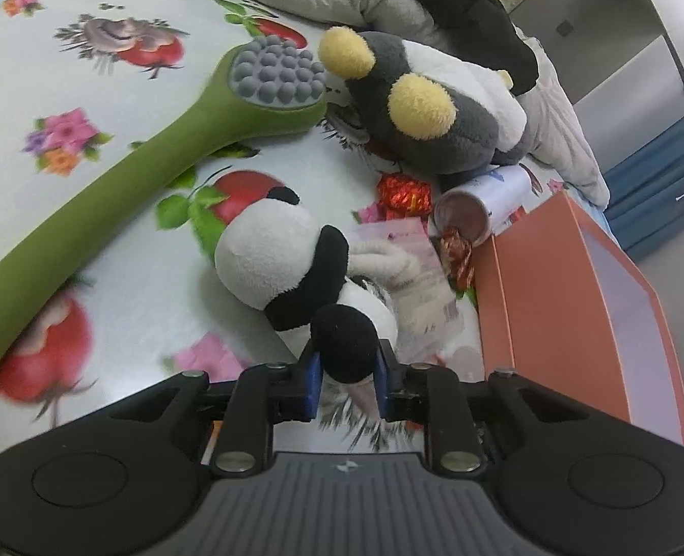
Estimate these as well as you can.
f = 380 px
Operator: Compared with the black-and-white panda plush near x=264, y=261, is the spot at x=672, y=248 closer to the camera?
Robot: No
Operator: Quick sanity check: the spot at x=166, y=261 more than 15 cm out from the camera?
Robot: Yes
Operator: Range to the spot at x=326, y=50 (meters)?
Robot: Looks like 0.304 m.
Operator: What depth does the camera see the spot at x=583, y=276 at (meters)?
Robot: Approximately 0.256 m.
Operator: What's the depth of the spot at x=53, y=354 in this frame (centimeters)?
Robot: Depth: 14.4 cm.
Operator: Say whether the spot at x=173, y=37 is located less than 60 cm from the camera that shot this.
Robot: Yes
